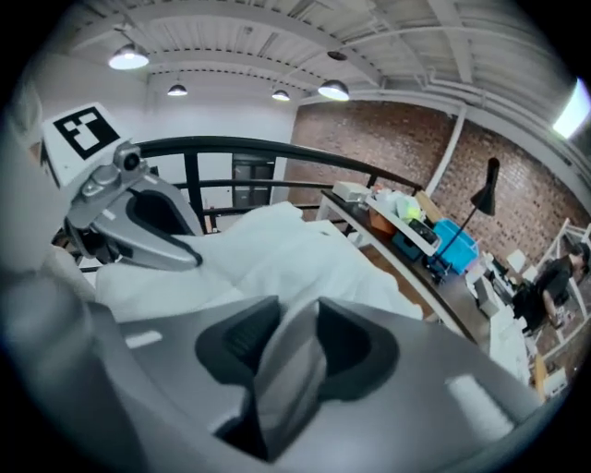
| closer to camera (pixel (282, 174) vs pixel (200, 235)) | pixel (200, 235) |
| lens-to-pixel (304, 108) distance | 4.29 meters |
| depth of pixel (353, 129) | 2.82 meters |
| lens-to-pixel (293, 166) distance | 5.52 meters |
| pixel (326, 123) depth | 3.53 meters |
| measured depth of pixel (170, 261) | 0.09 meters |
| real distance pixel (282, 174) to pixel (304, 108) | 3.04 meters |
